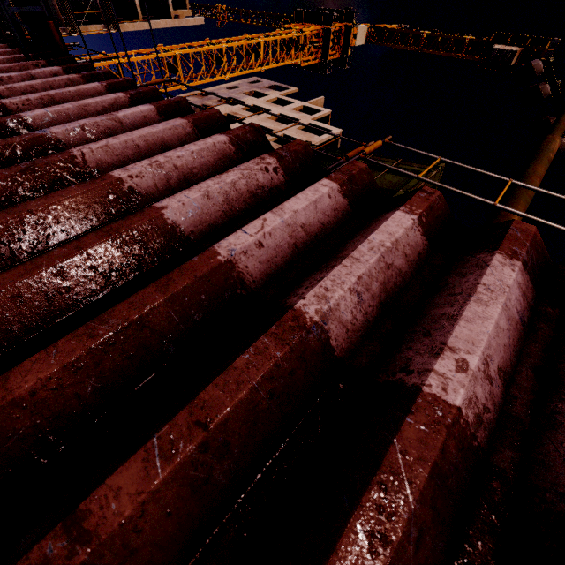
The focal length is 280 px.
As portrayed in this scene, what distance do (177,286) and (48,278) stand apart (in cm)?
56

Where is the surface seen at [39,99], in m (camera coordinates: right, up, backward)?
(-2.31, 1.74, -2.69)

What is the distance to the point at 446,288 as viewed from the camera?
50.3 inches

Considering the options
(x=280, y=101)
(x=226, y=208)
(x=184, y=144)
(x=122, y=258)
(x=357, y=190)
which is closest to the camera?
(x=122, y=258)

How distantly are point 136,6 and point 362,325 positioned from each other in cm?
4420

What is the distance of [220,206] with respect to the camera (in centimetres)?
165

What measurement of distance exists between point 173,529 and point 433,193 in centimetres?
188

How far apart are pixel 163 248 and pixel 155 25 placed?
4396 centimetres

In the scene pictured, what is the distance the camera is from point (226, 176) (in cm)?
174

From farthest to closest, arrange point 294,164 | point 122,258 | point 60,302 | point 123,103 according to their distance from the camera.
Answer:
point 123,103
point 294,164
point 122,258
point 60,302

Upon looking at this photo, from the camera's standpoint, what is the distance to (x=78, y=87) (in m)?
2.89

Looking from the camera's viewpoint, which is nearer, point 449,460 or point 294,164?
point 449,460

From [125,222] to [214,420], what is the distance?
3.59 feet

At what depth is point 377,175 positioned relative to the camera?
397 centimetres

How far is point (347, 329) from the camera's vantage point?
3.66 ft

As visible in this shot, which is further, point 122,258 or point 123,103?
point 123,103

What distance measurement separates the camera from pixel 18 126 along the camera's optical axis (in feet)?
7.54

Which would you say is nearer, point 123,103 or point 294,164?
point 294,164

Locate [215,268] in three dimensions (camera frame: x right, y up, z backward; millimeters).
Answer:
(-288, 59, -1223)

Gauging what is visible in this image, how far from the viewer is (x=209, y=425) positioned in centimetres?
79

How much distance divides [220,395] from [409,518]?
0.57 meters

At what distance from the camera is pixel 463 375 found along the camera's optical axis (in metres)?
0.91

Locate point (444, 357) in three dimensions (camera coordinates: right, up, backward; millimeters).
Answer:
(546, -252, -953)
